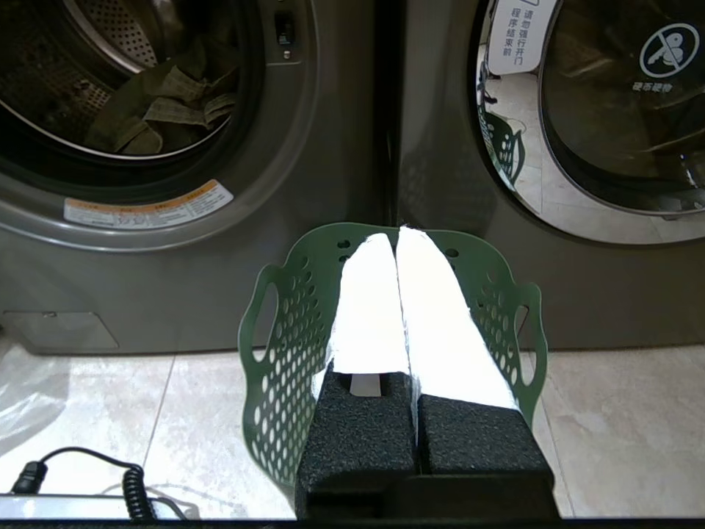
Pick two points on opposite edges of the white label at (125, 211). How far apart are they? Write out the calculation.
True size ≈ 23.9 cm
Opposite edges: (65, 219), (233, 198)
Size in the image = √((233 − 65)² + (219 − 198)²) = 169 px
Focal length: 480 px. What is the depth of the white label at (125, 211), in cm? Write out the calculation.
Depth = focal length × true size ÷ size in the image = 480 × 23.9 ÷ 169 = 67.9 cm
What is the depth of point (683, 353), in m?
0.87
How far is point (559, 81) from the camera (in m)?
0.49
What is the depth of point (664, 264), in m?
0.70
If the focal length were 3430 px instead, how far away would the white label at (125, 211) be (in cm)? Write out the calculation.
Depth = focal length × true size ÷ size in the image = 3430 × 23.9 ÷ 169 = 485.1 cm
